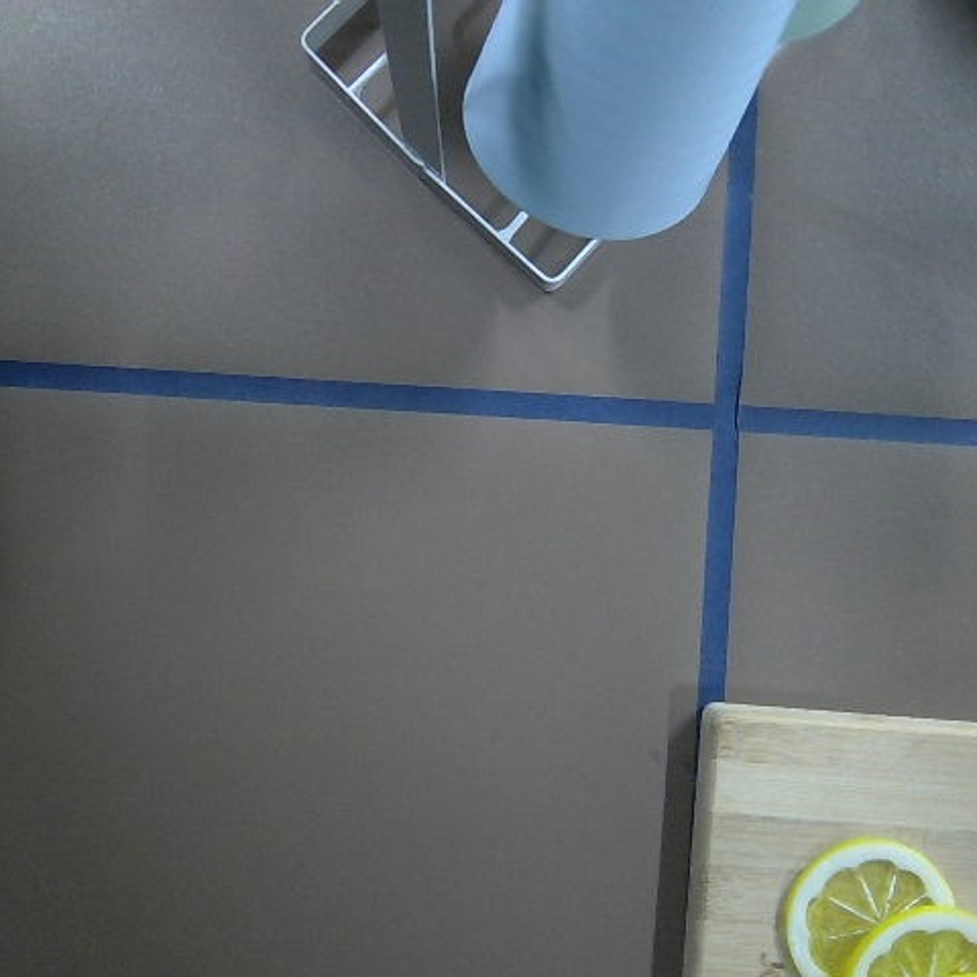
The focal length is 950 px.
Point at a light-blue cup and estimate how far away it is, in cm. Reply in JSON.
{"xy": [605, 106], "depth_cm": 22.4}
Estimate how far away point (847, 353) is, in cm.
35.5
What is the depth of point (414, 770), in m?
0.352
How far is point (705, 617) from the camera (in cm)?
35.2
